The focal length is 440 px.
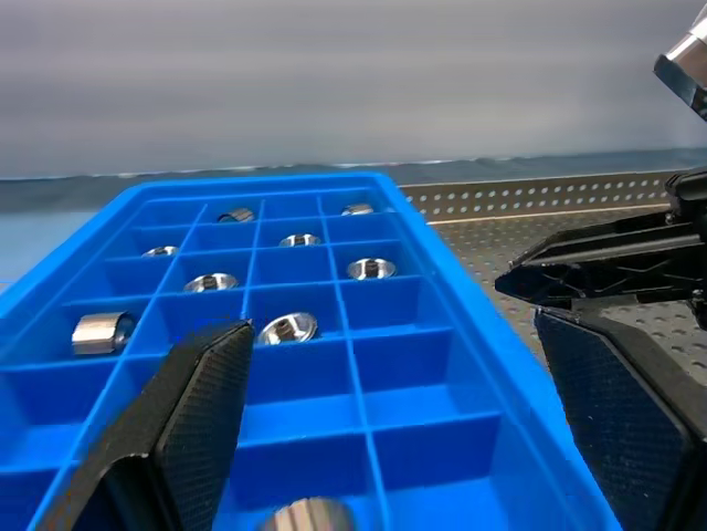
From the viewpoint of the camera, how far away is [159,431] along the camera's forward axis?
0.201ft

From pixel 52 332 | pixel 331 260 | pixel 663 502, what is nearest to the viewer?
pixel 663 502

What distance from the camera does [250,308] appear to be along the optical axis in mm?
233

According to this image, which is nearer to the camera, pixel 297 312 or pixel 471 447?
pixel 471 447

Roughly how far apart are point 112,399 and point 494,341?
14.9cm

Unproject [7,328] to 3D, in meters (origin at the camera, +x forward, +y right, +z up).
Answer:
(0.184, -0.150, -0.025)

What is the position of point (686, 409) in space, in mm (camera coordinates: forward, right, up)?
(61, 47, -20)

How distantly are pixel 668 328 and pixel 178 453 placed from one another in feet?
1.051

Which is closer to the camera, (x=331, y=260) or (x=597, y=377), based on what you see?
(x=597, y=377)

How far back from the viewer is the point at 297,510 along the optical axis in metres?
0.131

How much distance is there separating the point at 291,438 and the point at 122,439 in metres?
0.092

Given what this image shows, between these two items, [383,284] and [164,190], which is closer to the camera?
[383,284]

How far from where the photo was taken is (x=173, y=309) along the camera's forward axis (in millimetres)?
234

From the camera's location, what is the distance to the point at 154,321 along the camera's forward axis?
8.70 inches

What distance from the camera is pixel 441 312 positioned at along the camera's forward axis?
213 millimetres

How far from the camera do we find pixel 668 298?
6.70 inches

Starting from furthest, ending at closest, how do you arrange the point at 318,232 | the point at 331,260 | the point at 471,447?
the point at 318,232 → the point at 331,260 → the point at 471,447

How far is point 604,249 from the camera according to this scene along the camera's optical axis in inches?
6.97

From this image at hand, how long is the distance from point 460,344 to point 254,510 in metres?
0.104

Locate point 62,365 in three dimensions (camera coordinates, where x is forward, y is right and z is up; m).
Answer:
(0.184, -0.126, -0.041)

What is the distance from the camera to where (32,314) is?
0.656 feet

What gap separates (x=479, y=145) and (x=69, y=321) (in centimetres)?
59.1

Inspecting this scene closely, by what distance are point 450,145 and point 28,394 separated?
0.595m
